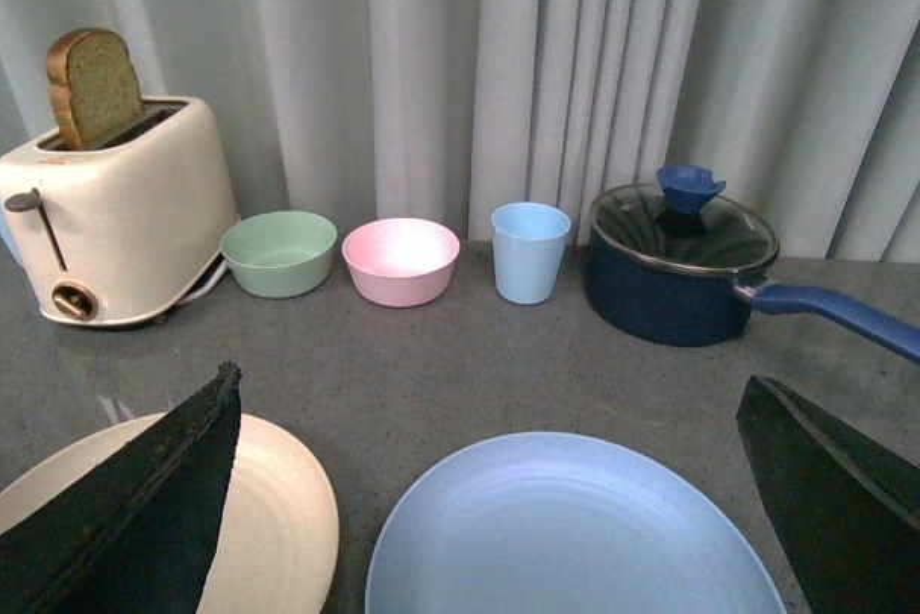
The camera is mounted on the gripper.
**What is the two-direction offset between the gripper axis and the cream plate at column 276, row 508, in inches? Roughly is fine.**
Left 4 in / down 10 in.

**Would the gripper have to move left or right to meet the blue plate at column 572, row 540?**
Right.

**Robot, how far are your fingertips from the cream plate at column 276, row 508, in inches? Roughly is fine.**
13 in.

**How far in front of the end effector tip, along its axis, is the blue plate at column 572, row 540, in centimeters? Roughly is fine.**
16 cm.

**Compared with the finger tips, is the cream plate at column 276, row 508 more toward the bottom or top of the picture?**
Bottom.

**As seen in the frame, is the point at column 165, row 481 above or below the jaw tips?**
Below.

